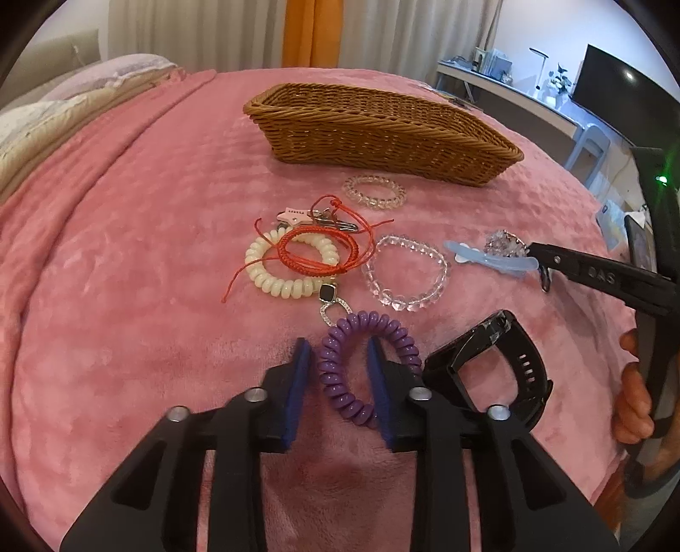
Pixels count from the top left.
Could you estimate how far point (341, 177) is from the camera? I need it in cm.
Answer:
22.6 cm.
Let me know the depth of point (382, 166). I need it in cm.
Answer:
Close to 24.0 cm.
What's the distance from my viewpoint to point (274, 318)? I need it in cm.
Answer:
Its depth is about 12.9 cm.
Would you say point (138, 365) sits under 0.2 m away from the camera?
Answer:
Yes
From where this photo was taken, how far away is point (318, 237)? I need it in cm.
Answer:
Around 16.1 cm.
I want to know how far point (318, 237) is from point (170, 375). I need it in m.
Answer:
The distance is about 0.116 m.
